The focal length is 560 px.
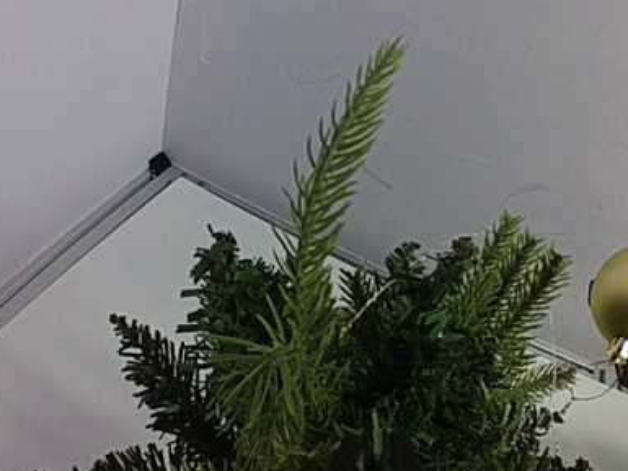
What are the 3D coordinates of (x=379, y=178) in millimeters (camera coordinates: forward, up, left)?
(651, 67, -77)

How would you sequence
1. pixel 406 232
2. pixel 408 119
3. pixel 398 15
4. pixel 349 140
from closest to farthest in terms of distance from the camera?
1. pixel 349 140
2. pixel 398 15
3. pixel 408 119
4. pixel 406 232

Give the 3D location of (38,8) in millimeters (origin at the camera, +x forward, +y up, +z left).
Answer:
(437, 197, 257)

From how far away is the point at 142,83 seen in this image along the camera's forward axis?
0.655 meters

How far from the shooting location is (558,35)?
1.562ft

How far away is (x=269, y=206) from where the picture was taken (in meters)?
0.745

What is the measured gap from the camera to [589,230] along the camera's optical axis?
578 mm

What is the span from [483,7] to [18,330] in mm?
570

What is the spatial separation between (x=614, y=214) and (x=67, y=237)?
64.1 centimetres

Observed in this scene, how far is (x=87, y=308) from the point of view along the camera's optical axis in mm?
557

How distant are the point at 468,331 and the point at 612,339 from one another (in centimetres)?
9.3

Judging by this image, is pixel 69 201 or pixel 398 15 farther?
pixel 69 201

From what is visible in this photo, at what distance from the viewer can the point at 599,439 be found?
559mm

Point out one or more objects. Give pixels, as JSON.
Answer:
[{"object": "tree", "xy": [362, 393]}]

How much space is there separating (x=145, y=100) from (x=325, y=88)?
0.783 ft

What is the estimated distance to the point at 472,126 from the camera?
0.569 meters

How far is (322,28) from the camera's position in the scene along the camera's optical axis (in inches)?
22.63

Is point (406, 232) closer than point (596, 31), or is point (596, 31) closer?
point (596, 31)
